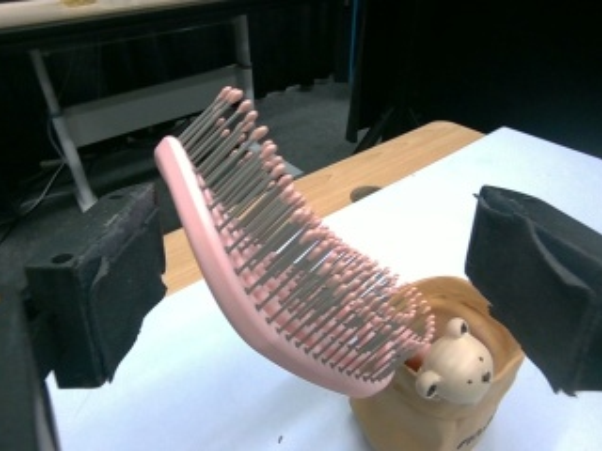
Seen from the camera, the spot at pixel (78, 196) lies further off than the spot at pixel (228, 350) by about 121.7 cm.
In camera coordinates, the spot at pixel (87, 286) has a depth of 6.9 cm.
The estimated depth of the spot at pixel (506, 141) from the camera is 53.9 cm.
The distance from the camera to the spot at pixel (288, 134) exceeds that to the spot at pixel (228, 371) by 175.3 cm.
